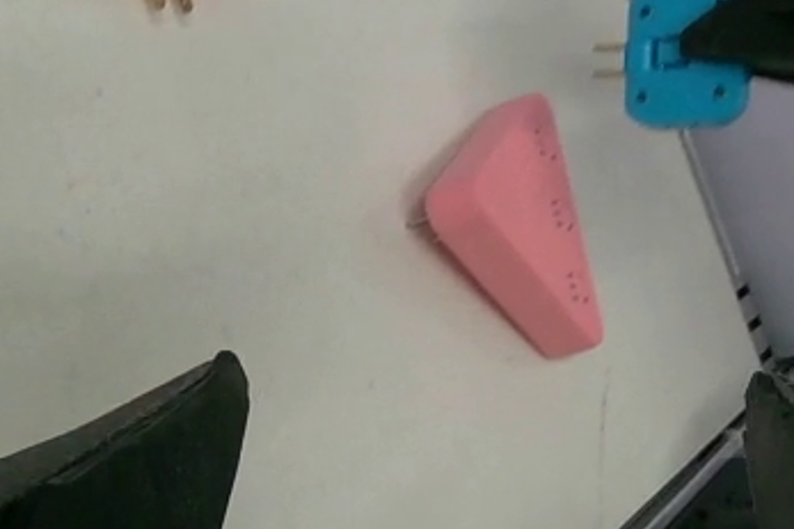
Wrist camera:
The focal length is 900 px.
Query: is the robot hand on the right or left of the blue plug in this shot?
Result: Left
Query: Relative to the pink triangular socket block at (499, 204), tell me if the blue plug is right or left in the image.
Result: Right
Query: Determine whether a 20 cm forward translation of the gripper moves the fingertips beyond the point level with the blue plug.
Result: No
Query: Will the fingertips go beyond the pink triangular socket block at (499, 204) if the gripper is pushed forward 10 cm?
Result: No
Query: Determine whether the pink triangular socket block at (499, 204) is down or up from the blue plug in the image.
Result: Down
